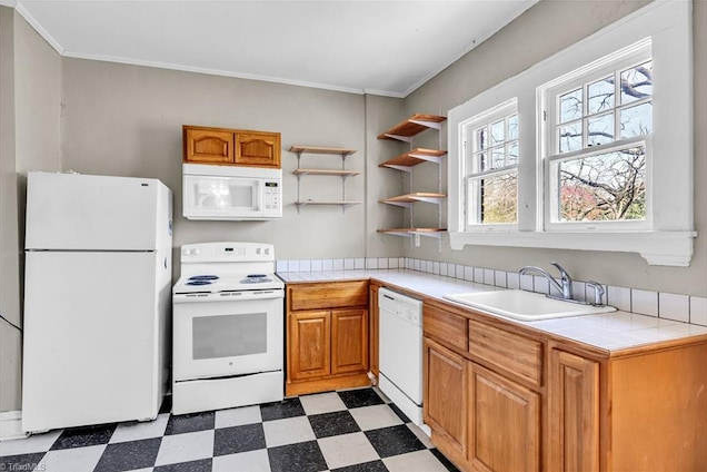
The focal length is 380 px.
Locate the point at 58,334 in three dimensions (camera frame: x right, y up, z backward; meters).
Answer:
(-1.78, -0.59, -2.26)

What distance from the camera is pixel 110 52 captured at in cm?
290

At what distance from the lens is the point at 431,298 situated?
2.10 metres

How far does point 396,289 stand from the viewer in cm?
255

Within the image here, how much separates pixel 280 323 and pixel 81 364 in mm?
1221

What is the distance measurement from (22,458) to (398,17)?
11.0 feet

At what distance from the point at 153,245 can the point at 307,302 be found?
43.7 inches

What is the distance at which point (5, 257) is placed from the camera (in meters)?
2.26

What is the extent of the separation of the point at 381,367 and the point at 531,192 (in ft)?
5.15

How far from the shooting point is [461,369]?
1.85 m

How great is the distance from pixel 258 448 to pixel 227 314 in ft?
2.90

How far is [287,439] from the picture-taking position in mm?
2240

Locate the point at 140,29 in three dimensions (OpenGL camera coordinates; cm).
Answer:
(-145, 141, -256)

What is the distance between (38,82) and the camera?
8.36 feet

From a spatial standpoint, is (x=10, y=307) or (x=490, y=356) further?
(x=10, y=307)

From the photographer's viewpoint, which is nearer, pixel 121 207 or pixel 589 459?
pixel 589 459

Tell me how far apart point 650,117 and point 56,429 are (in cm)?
361

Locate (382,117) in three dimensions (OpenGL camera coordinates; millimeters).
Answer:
(289, 1161, -3680)

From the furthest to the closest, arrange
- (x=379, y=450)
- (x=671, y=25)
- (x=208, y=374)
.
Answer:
(x=208, y=374) → (x=379, y=450) → (x=671, y=25)

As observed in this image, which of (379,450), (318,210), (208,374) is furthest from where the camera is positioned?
(318,210)

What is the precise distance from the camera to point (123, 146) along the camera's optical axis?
119 inches

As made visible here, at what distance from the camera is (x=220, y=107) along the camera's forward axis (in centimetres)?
325

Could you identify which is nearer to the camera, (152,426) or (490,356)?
(490,356)
